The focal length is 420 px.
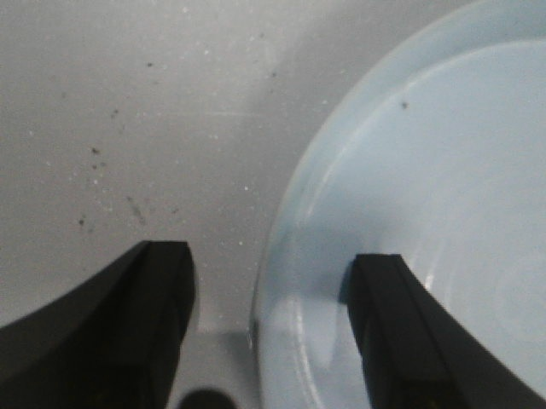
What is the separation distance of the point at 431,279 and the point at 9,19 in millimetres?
147

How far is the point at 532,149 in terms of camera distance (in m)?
0.133

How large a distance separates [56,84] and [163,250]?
0.057m

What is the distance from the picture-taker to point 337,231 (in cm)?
12.9

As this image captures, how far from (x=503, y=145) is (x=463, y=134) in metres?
0.014

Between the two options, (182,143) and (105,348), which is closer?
(105,348)

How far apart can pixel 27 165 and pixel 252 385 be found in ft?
0.310

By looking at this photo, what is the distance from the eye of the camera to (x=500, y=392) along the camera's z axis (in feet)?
0.220

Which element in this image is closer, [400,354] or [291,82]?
[400,354]

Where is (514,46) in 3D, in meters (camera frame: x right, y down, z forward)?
(0.073, -0.042, 0.128)

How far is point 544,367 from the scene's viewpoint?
143mm

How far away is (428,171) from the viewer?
13.1 centimetres

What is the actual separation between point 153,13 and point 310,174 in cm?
6.5

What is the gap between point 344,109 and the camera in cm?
12.6

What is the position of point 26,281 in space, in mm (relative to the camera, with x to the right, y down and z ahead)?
(-73, 28, 125)

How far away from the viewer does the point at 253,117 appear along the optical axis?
12.6 centimetres

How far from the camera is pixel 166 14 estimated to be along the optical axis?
0.121 metres

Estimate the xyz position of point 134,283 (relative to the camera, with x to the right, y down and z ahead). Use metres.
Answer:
(-0.031, 0.022, 0.095)

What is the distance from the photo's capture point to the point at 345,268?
0.427 feet

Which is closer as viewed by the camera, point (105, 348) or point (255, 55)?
point (105, 348)

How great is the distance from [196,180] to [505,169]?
0.317 feet
